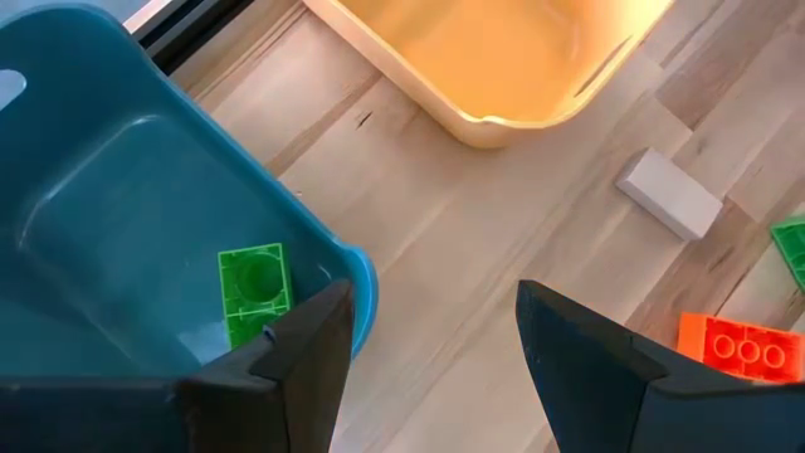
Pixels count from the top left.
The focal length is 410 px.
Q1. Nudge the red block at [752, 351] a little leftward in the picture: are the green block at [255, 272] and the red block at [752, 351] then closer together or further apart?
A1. Closer together

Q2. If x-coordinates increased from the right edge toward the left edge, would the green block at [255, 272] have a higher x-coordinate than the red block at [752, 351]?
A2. Yes

